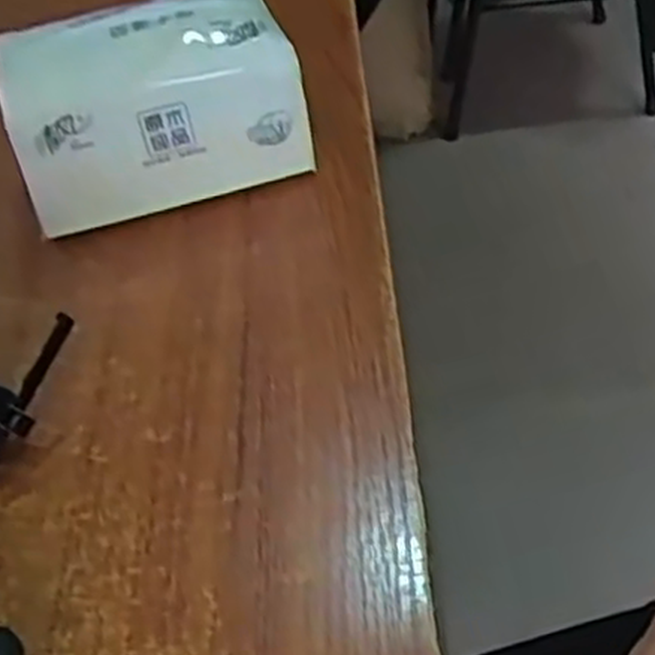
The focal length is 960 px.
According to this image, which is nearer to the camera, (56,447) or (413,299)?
(56,447)

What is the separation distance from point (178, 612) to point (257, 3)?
0.951ft

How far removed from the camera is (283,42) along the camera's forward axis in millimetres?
445

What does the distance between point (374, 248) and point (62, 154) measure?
14.5cm

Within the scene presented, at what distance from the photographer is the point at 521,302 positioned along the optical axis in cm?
190.6

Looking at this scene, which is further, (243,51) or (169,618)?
(243,51)

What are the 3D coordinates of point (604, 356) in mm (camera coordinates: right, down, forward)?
(589, 61, 2008)

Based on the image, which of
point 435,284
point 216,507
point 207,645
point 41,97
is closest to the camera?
point 207,645

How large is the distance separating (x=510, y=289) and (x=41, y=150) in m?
1.525

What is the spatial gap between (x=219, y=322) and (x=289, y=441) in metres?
0.075

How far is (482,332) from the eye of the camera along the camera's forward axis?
194.6 cm

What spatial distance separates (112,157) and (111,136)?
0.010 meters

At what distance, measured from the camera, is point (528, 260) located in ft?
6.030

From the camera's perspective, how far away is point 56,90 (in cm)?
43.3

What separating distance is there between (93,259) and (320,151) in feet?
0.413

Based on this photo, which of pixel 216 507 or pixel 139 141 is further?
pixel 139 141

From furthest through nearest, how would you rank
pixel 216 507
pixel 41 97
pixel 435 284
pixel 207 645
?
1. pixel 435 284
2. pixel 41 97
3. pixel 216 507
4. pixel 207 645

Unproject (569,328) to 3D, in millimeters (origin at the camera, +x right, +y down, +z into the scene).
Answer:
(501, 1, 1966)

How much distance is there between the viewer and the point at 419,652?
28.3 centimetres

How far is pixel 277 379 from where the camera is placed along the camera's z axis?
0.381 metres

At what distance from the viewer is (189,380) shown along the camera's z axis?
1.267 ft

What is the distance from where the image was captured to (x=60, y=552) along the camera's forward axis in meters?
0.330

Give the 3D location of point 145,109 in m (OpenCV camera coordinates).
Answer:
(-0.081, -0.097, 0.439)
